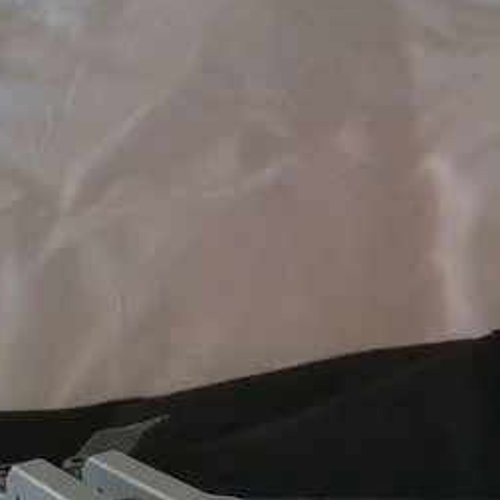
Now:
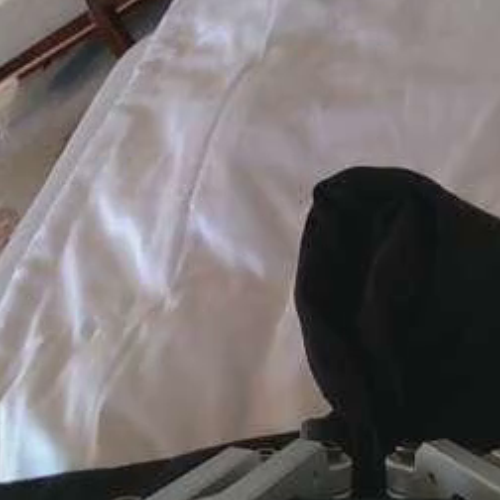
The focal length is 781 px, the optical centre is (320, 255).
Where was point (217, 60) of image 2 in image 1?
out of view
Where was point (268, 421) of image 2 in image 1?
out of view
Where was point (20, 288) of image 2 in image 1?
out of view
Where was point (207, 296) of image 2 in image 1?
out of view
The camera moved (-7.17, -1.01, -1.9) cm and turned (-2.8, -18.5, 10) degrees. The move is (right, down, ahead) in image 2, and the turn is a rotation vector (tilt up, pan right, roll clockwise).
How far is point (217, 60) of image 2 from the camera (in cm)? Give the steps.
Same point in image 1: out of view, so can't triangulate
Depth ≈ 81.2 cm
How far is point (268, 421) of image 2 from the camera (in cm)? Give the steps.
Same point in image 1: out of view, so can't triangulate
Depth ≈ 39.4 cm
